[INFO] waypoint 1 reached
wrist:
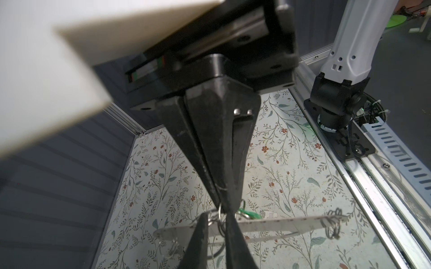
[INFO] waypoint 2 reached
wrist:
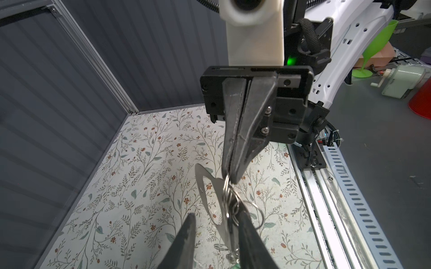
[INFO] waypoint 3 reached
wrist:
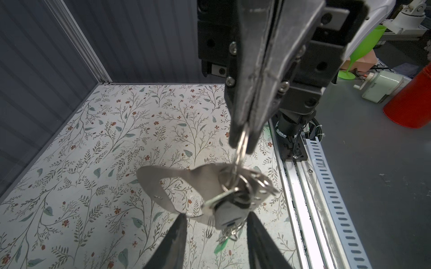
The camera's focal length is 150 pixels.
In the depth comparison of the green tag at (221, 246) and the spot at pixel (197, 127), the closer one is the green tag at (221, 246).
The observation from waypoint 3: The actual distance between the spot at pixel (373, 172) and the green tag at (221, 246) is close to 42.2 centimetres.
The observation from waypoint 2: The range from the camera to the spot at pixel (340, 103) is 55.1 centimetres.
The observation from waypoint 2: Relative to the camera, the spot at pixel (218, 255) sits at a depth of 34.5 centimetres.
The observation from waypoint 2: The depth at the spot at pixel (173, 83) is 71.9 centimetres.
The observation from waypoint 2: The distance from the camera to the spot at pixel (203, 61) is 63.9 centimetres.
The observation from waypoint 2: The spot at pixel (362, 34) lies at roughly 30.1 centimetres from the camera.
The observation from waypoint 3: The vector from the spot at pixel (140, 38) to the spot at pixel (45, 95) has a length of 36.8 centimetres.
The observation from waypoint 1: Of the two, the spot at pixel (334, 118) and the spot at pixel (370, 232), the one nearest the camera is the spot at pixel (370, 232).
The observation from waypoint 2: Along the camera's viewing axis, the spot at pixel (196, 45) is 59.2 centimetres out.
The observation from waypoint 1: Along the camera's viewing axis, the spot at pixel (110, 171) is 62.0 centimetres out.
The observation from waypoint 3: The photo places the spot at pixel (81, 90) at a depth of 62.7 centimetres.
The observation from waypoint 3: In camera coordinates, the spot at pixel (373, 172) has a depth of 39.0 centimetres.
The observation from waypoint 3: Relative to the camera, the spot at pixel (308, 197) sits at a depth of 36.2 centimetres.
